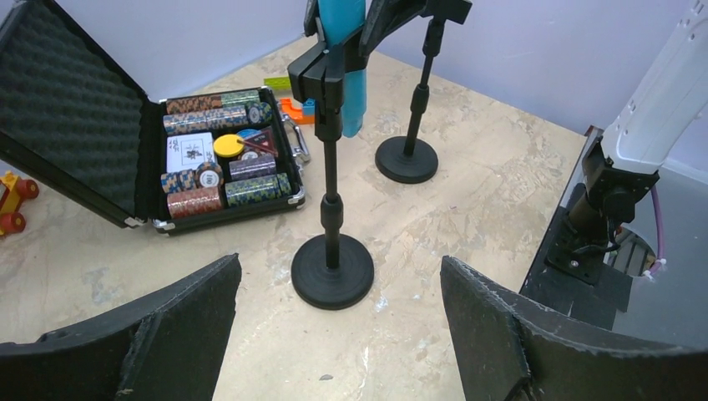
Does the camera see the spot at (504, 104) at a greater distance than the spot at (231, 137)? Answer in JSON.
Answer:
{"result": true}
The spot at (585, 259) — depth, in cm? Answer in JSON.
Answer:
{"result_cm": 50.7}
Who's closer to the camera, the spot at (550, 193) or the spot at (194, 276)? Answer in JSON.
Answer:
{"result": "spot at (194, 276)"}
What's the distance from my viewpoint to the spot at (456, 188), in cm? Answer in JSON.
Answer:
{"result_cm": 60.1}
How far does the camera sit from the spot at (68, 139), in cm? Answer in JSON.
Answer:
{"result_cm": 42.0}
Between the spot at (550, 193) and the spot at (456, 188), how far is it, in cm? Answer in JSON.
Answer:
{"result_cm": 16.5}
